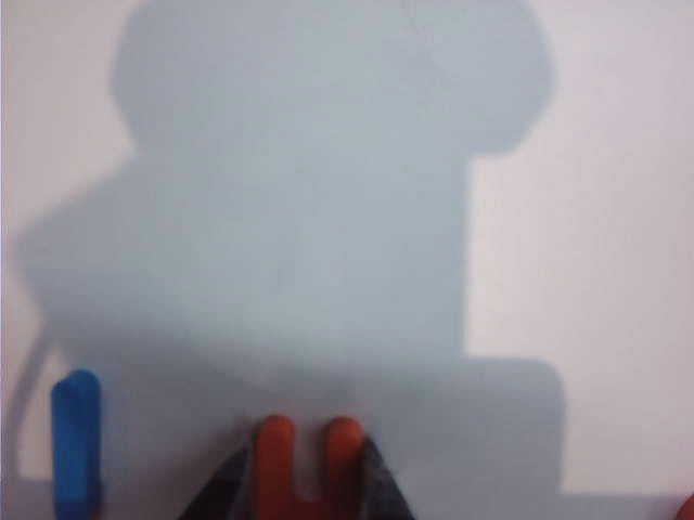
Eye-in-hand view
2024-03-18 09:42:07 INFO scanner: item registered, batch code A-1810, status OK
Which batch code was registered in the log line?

A-1810

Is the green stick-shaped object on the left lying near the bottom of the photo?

The stick-shaped object near the bottom left is blue, not green.

Work out how far the spot at 613,74 is from the spot near 76,439. Give it in centimeters.

12 cm.

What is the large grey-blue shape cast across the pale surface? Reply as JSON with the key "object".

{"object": "shadow"}

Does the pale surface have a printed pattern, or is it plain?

Plain, with no printed pattern

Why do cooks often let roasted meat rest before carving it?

Resting helps the meat hold on to its juices so that less runs out when it is cut.

